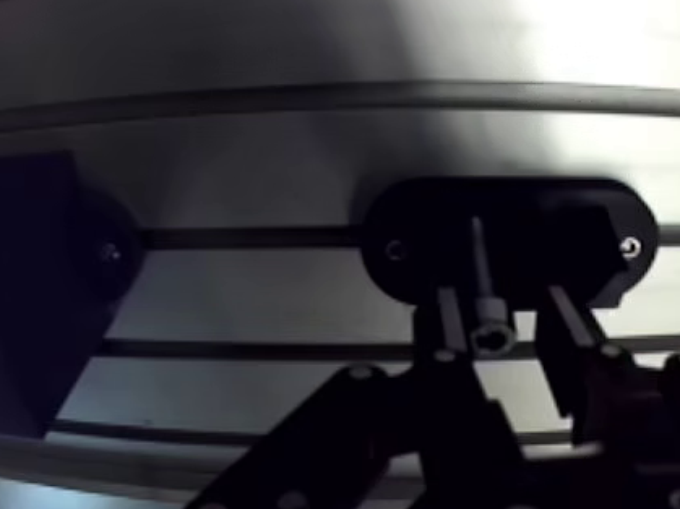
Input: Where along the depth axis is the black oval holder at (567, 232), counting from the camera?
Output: The depth is 0.189 meters.
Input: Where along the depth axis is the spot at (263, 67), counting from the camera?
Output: The depth is 0.190 meters.
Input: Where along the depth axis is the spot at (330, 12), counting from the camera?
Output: The depth is 0.181 meters.
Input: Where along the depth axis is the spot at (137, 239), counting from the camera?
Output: The depth is 0.219 meters.
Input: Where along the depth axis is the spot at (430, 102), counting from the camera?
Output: The depth is 0.195 meters.
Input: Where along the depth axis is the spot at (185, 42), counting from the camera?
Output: The depth is 0.188 meters.
